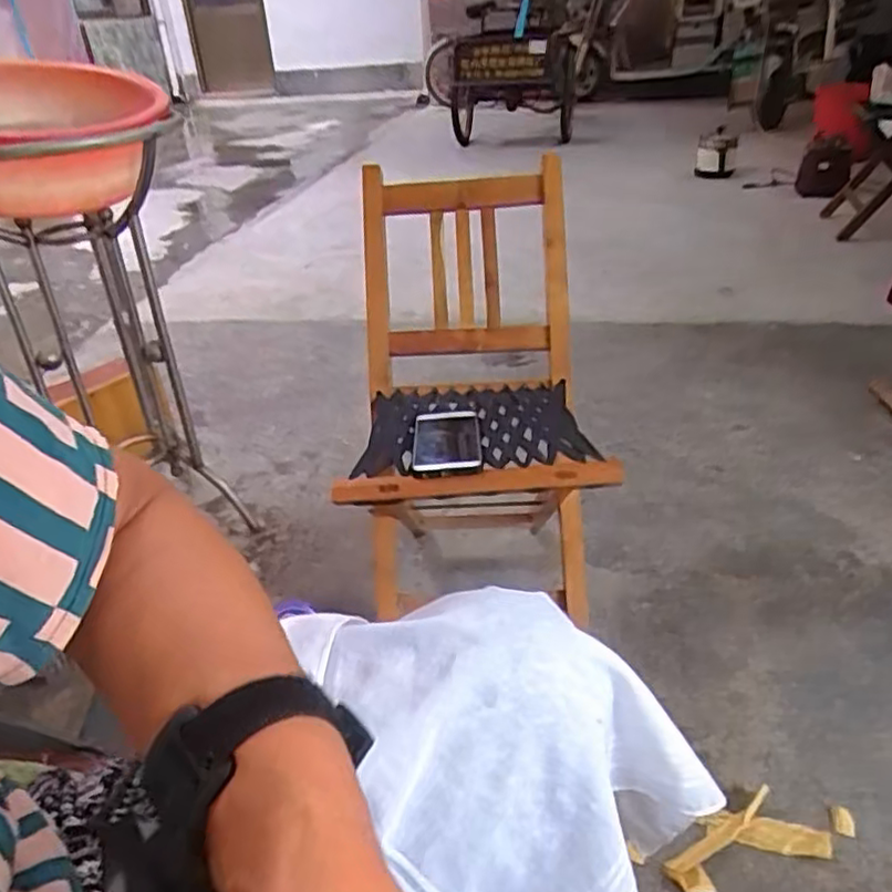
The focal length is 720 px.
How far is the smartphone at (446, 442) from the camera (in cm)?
85.9
